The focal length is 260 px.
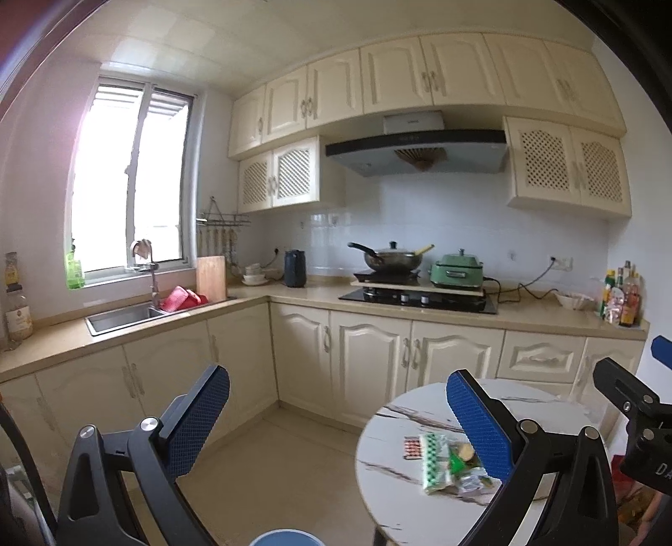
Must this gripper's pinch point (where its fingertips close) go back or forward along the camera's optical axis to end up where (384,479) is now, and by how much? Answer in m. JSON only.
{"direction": "forward", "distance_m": 0.204}

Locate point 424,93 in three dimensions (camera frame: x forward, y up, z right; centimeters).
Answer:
(100.5, 101.4, 43.3)

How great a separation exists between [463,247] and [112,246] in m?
2.155

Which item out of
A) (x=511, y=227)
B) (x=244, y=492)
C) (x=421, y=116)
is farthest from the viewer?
(x=511, y=227)

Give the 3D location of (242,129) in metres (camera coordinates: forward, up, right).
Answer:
(1.599, 1.218, -0.712)

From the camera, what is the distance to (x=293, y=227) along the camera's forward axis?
2006 millimetres

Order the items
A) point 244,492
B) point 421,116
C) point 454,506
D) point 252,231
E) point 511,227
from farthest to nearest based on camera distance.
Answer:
1. point 252,231
2. point 511,227
3. point 421,116
4. point 244,492
5. point 454,506

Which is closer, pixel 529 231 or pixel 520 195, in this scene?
pixel 520 195

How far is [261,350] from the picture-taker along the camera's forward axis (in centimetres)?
142.8

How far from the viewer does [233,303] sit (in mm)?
1248

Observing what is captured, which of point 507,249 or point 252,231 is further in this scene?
point 252,231

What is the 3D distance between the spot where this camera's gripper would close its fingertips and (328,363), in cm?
129.9

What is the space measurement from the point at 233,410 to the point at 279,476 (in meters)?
0.429

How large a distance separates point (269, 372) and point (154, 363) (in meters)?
0.741

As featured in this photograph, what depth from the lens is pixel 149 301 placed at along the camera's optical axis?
4.066 ft

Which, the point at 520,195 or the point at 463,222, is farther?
the point at 463,222

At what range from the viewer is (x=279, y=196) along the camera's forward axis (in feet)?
5.496

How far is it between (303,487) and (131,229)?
1.730 m

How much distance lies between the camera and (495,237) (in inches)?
53.99

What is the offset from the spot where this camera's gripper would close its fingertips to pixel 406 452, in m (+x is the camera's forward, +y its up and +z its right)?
(0.259, -0.238, 0.117)

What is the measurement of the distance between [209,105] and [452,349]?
7.370 ft

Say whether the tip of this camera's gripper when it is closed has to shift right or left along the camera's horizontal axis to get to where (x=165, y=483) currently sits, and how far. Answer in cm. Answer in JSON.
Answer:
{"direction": "left", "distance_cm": 4.5}

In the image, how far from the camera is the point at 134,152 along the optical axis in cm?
115.4

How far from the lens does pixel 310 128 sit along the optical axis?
1.350 meters

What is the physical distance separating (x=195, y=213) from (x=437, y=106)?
5.241 ft

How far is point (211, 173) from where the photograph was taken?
1.614 metres

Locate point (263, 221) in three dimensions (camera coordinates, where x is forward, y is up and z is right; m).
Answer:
(2.083, 0.594, -0.621)
